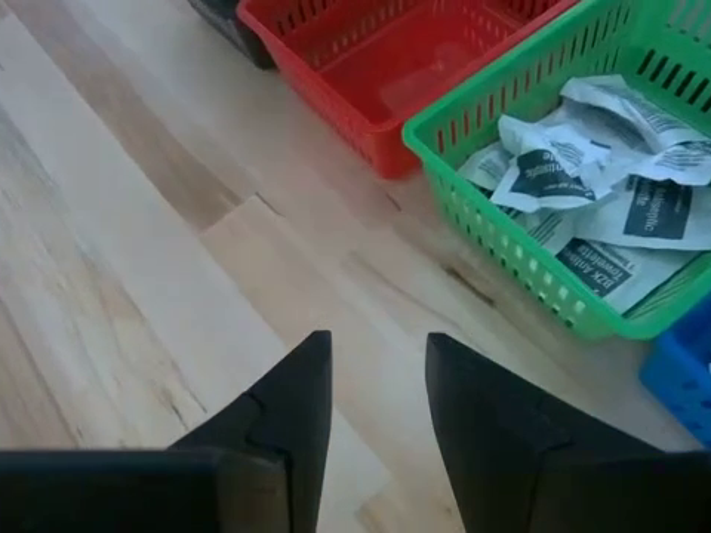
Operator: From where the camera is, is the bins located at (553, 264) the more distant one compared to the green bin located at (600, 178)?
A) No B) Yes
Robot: A)
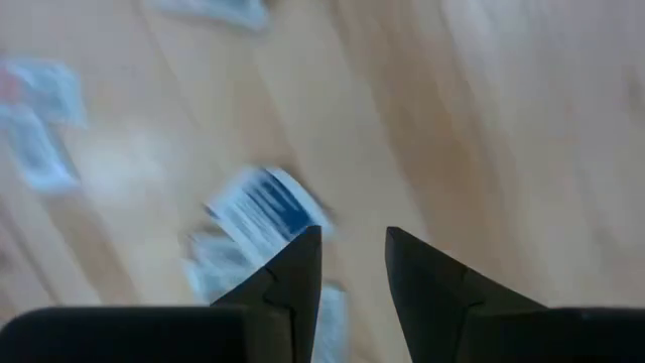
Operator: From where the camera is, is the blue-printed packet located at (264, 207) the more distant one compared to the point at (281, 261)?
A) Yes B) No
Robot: A)
